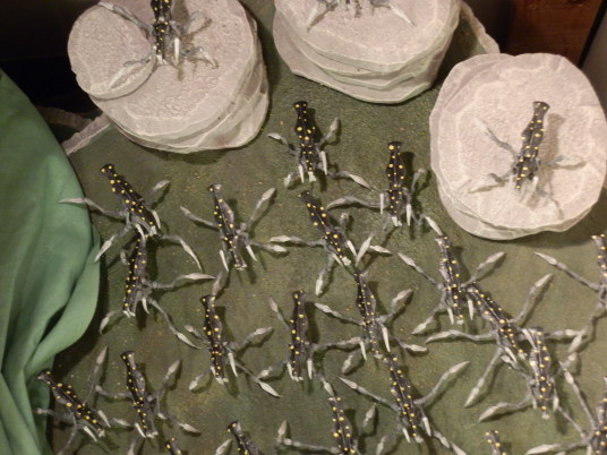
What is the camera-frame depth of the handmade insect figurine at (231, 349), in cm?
74.4
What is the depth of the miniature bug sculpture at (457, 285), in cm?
76.5
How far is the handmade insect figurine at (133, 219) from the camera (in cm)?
78.3
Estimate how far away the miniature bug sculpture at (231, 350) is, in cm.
74.4
